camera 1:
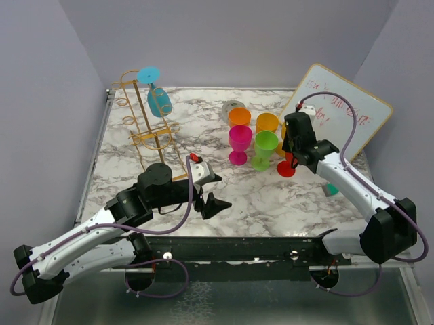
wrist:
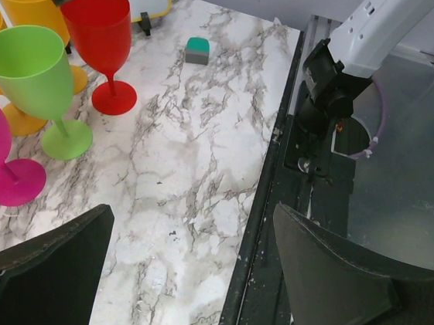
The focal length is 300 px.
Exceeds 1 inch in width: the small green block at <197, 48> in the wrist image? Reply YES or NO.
YES.
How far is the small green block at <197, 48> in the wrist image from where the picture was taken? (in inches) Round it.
Approx. 22 inches.
